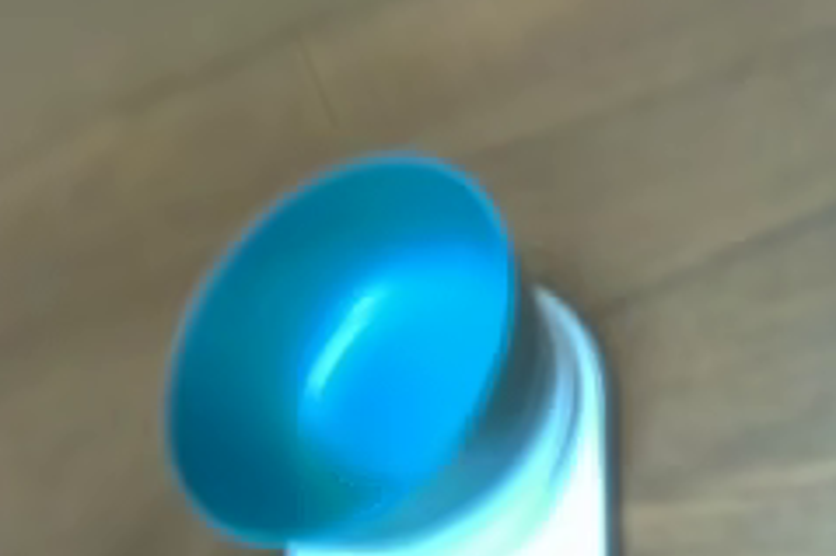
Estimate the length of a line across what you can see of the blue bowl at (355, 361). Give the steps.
Real span ~ 16.5 cm
Edges: (227, 529), (478, 188)
Span in pixels = sqrt((478 - 227)**2 + (529 - 188)**2) = 423 px
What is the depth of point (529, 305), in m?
0.431
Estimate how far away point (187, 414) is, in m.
0.478
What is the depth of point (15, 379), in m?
0.719
